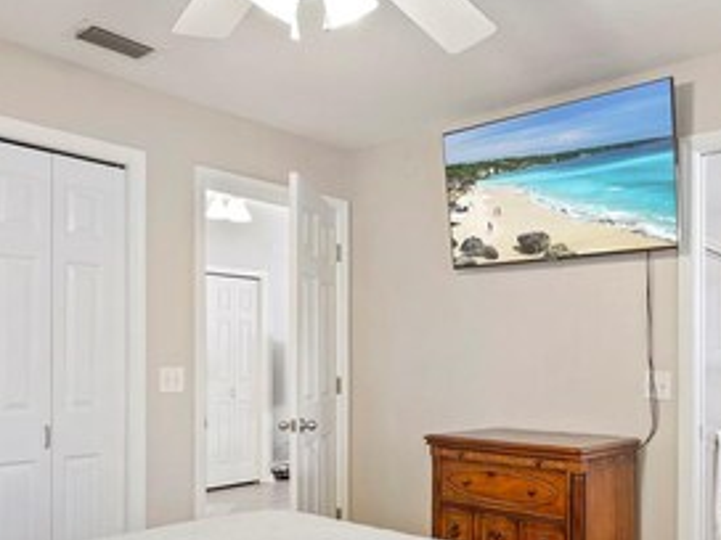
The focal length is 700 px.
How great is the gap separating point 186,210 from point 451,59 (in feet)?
4.68

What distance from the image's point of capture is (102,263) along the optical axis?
10.7 ft

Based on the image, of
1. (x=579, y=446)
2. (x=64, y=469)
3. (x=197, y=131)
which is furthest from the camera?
(x=197, y=131)

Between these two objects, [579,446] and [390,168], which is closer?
[579,446]

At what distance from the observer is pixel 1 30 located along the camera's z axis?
295cm

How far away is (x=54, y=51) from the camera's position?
10.2ft

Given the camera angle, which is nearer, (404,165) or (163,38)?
(163,38)

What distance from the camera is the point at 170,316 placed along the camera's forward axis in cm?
340

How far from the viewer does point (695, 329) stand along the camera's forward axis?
267cm

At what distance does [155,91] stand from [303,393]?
1.54m

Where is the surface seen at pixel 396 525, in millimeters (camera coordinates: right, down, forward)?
(211, 1432, 3728)

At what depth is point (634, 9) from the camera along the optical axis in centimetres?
245

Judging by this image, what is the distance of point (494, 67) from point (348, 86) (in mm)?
667

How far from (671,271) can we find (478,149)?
43.9 inches

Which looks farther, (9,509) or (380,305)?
(380,305)

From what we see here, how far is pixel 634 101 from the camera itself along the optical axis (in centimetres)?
281

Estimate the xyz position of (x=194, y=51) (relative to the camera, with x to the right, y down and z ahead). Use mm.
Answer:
(-621, -837, 3041)

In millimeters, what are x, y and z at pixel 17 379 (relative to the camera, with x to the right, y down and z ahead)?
(-1329, 463, 2964)

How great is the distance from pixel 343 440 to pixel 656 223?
6.95 feet

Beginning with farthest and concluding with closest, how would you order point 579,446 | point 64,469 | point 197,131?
point 197,131
point 64,469
point 579,446

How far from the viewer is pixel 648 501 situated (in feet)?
8.91

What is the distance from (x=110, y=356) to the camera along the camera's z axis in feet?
10.6

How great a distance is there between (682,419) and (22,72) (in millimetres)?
2971
